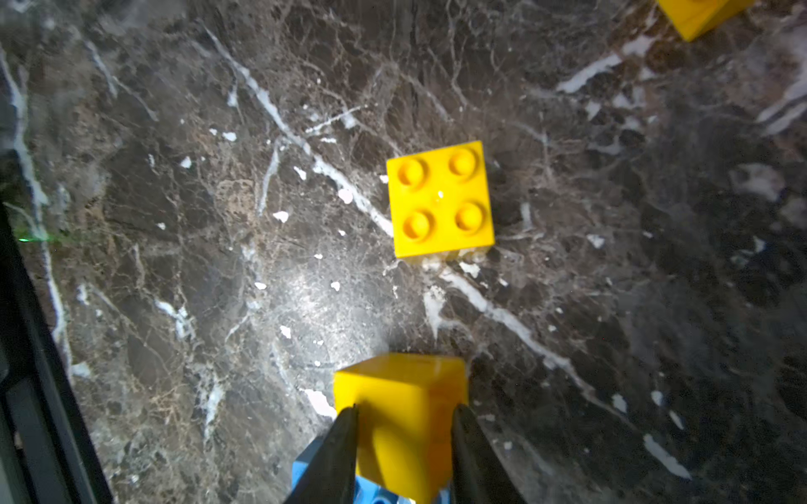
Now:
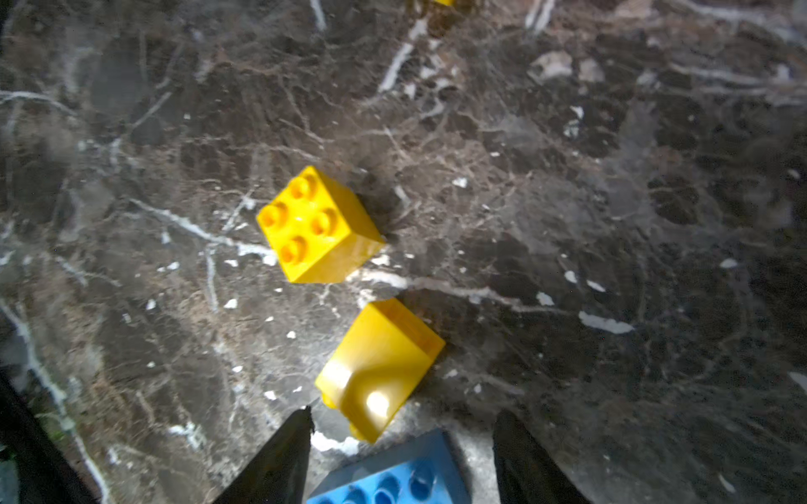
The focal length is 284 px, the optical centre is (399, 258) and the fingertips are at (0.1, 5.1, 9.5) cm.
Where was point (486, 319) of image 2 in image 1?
[550, 388]
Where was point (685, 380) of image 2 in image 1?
out of view
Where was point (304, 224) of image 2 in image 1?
[445, 205]
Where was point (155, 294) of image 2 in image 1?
[195, 154]
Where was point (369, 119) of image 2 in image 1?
[530, 113]
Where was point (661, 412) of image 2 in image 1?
out of view
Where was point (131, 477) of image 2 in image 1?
[96, 325]
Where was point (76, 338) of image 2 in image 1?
[82, 147]
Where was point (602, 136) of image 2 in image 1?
[768, 284]
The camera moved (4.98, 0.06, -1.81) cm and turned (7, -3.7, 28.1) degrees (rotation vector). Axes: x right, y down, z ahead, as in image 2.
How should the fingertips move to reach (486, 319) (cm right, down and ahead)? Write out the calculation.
In image 1: (550, 388)
Lens distortion: small
Without the rotation = (550, 388) rotated by (-7, 3.7, -28.1) degrees = (639, 336)
Shift in x = 639 - 486 = 153 px
Pixels from centre = 639 - 399 = 240 px
Depth = (focal length * move right - pixels from centre * move ahead) / shift = (284 * 4.98 - 240 * (-1.81)) / 153 = (1414.32 - (-434.4)) / 153 = 1848.72 / 153 = 12.1 cm
Right of the camera ~ 3.7 cm
Down from the camera ~ 2.4 cm
Offset = (right, down, depth) - fingertips = (3.7, 2.4, 12.1) - (0.1, 5.1, 9.5) = (3.6, -2.7, 2.6) cm
If I closed now, would that point be between the fingertips? no
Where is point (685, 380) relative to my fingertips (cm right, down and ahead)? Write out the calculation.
In image 1: out of view, so can't triangulate
Estimated depth ~ 10.2 cm
Right of the camera ~ 10.3 cm
Down from the camera ~ 4.1 cm
Offset = (right, down, depth) - fingertips = (10.3, 4.1, 10.2) - (0.1, 5.1, 9.5) = (10.2, -1.0, 0.7) cm
If I closed now, would that point be between the fingertips? no
